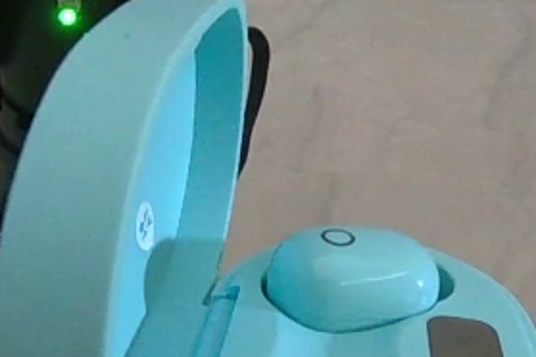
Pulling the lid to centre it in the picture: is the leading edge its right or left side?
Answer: right
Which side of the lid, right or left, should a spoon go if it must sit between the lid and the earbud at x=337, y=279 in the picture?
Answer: right
